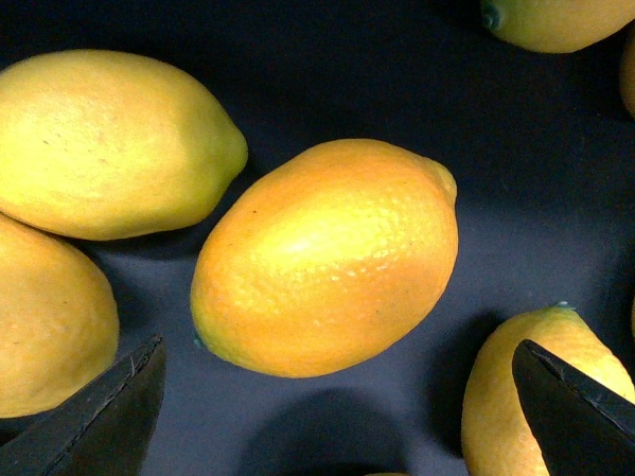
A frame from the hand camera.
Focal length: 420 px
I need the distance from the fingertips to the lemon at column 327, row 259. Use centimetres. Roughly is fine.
roughly 2 centimetres
